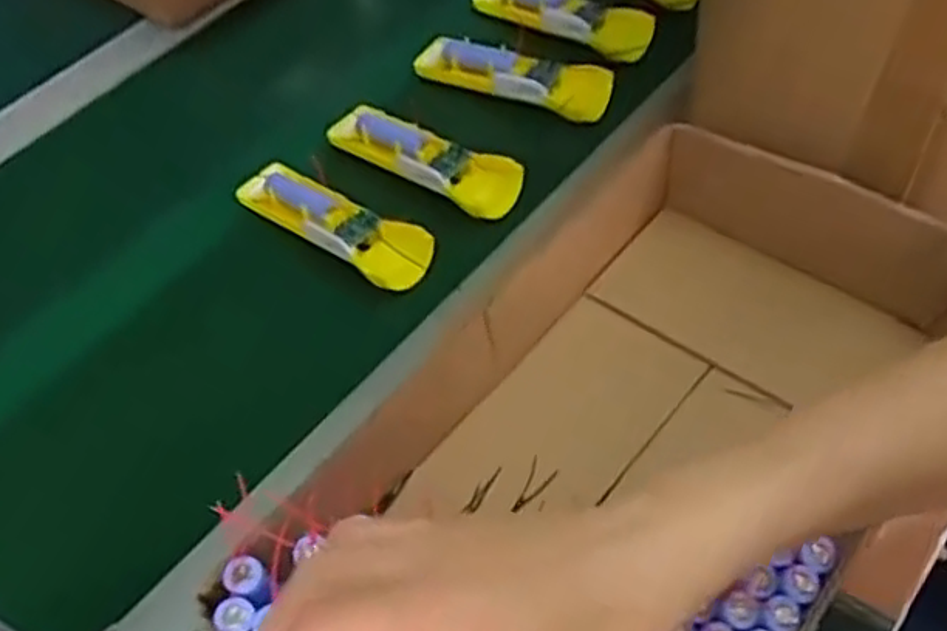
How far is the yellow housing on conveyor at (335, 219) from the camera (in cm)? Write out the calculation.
Edge pixels: (239, 186), (428, 271)
Real size ~ 14.8 cm
Size in pixels = sqrt((428 - 239)**2 + (271 - 186)**2) = 207 px
Focal length ~ 890 px
Distance from the camera = focal length * real size / size in pixels = 890 * 14.8 / 207 = 63.6 cm
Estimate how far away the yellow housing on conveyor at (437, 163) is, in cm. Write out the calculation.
Edge pixels: (329, 127), (519, 198)
Real size ~ 15.5 cm
Size in pixels = sqrt((519 - 329)**2 + (198 - 127)**2) = 203 px
Distance from the camera = focal length * real size / size in pixels = 890 * 15.5 / 203 = 68.0 cm
